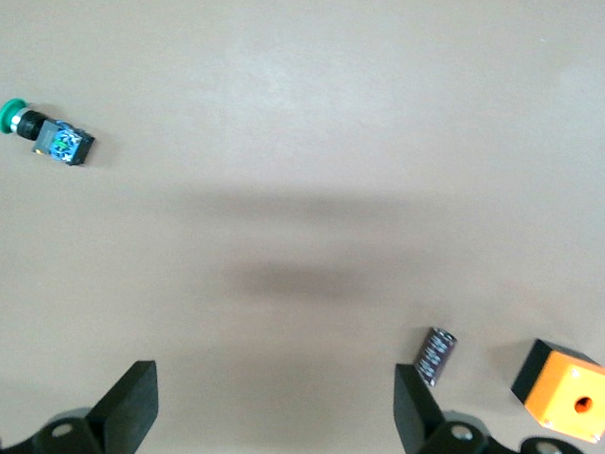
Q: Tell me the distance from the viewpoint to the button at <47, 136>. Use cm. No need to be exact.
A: Its depth is about 40 centimetres.
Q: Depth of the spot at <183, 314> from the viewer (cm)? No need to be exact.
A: 47 centimetres from the camera.
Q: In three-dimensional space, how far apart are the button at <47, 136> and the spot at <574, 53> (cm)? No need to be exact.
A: About 55 centimetres.
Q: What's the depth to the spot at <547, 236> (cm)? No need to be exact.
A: About 46 centimetres from the camera.
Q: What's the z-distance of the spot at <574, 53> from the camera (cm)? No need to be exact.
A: Depth: 42 centimetres.
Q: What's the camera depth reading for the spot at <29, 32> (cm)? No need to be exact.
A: I'd estimate 41 centimetres.
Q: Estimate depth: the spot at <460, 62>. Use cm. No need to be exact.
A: Roughly 42 centimetres.
